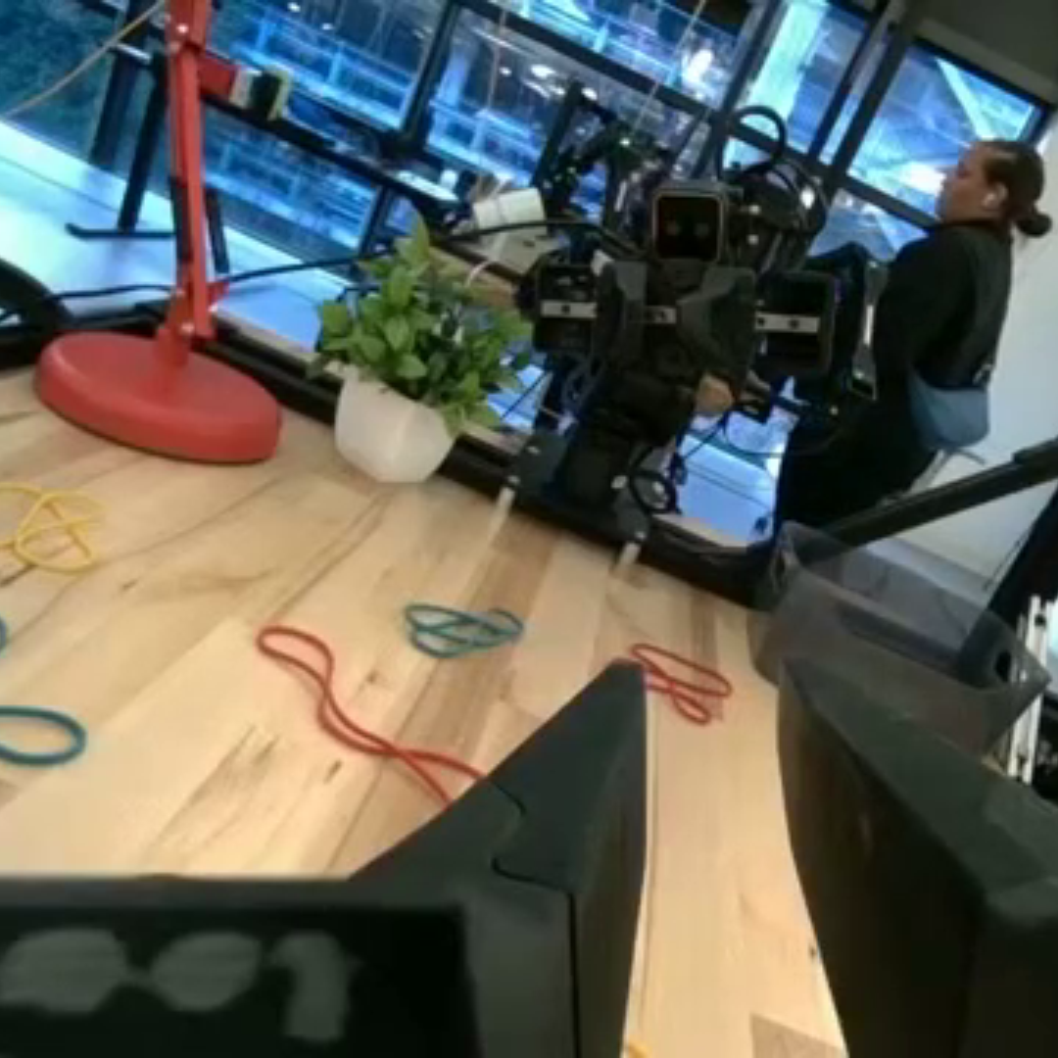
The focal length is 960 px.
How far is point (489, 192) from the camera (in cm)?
68.1
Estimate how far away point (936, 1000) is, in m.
0.07
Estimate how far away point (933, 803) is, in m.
0.07
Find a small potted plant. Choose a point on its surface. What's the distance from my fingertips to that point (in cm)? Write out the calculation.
Where the fingertips would meet: pixel (723, 705), depth ≈ 11.0 cm
Small potted plant: pixel (415, 342), depth ≈ 63.4 cm
Forward = object depth − fingertip depth = 63.4 − 11.0 = 52.4 cm
Right of the fingertips ≈ -15.6 cm
Down from the fingertips ≈ -15.0 cm
Distance = √(forward² + right² + down²) = √(52.4² + (-15.6)² + (-15.0)²) = 56.7 cm
